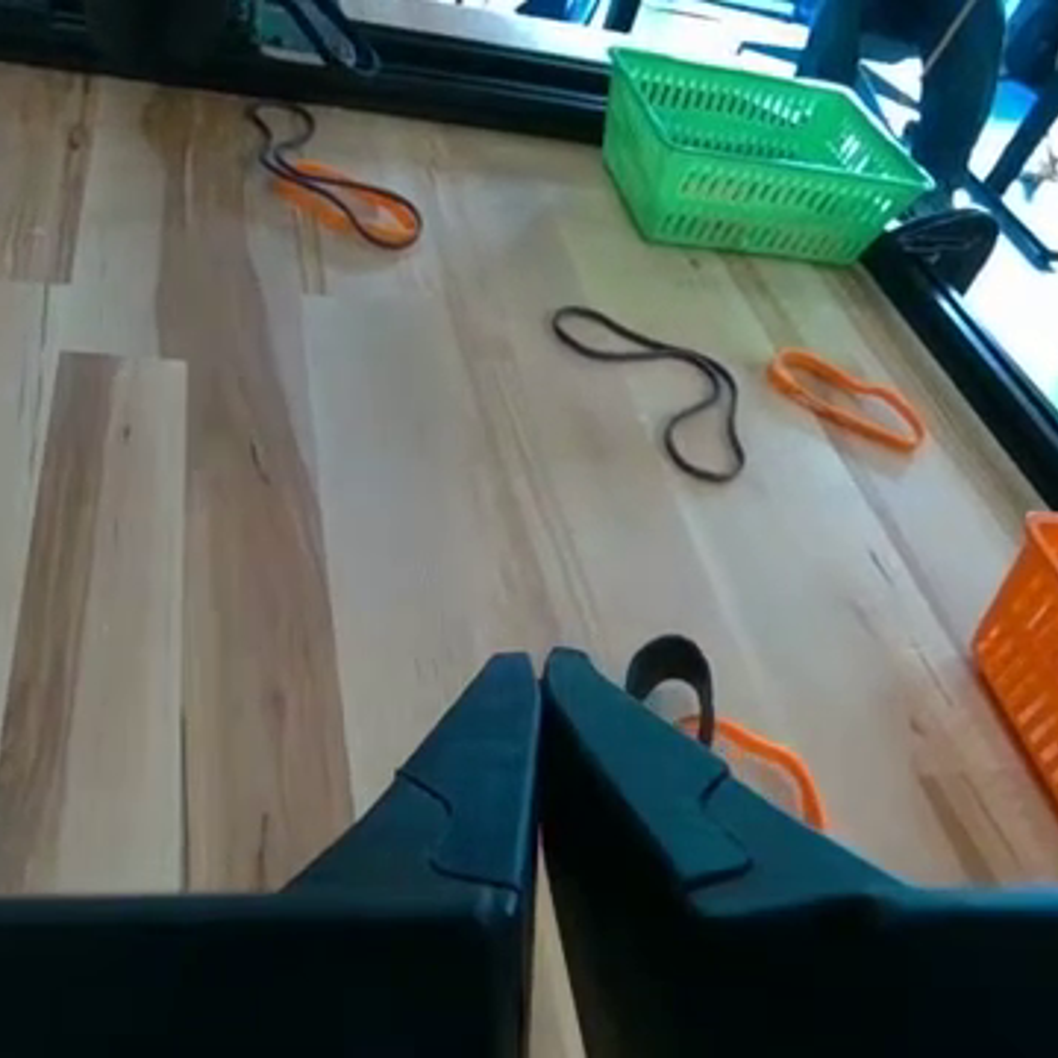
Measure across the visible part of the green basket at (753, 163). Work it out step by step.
Real size: about 16.1 cm
Edge pixels: (605, 138), (918, 195)
Size in pixels = sqrt((918 - 605)^2 + (195 - 138)^2) = 318 px
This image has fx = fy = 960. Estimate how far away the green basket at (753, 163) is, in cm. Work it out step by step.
Distance from the camera = focal length * real size / size in pixels = 960 * 16.1 / 318 = 48.6 cm
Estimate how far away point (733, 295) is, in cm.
47.4
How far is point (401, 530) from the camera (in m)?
0.32
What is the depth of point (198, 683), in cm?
26.2
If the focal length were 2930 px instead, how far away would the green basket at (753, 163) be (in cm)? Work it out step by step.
Distance from the camera = focal length * real size / size in pixels = 2930 * 16.1 / 318 = 148.3 cm
